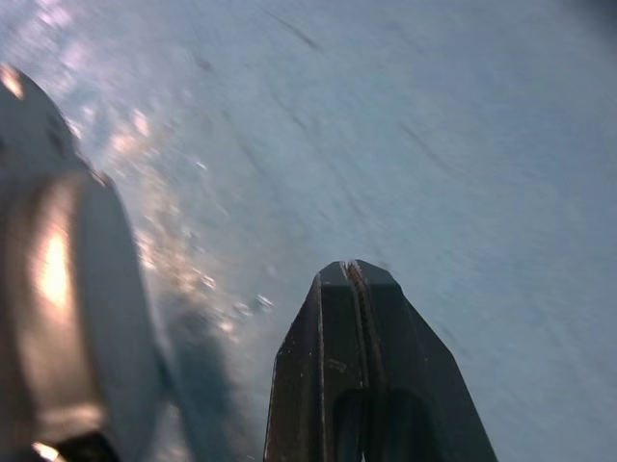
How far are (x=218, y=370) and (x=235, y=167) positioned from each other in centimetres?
9.4

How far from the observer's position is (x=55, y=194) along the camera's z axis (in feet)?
0.219

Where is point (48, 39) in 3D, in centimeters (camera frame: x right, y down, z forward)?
(-13.0, -9.8, 19.0)

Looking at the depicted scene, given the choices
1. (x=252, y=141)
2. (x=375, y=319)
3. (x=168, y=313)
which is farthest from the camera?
(x=252, y=141)

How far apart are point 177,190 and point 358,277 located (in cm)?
12.1

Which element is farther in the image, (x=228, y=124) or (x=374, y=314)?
(x=228, y=124)

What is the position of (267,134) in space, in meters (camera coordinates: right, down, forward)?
(-0.019, -0.051, 0.199)

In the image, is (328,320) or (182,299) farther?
(182,299)

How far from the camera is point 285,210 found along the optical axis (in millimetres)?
183

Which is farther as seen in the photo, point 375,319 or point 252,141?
point 252,141

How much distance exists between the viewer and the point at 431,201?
0.204 m

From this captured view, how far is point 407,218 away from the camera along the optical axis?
19.7cm

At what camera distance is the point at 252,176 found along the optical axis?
187 millimetres

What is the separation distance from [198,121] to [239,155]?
2.8 cm

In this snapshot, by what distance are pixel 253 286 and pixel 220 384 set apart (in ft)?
0.136

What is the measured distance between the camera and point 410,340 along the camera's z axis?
0.217 ft

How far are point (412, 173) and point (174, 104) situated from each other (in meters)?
0.131

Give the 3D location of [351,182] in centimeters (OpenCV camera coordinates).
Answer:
(2.4, -2.6, 19.8)

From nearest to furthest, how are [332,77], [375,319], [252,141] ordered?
[375,319] < [252,141] < [332,77]

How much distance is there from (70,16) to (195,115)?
3.46 inches

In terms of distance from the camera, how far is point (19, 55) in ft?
0.601

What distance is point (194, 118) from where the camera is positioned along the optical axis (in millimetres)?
193

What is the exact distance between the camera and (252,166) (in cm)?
18.9
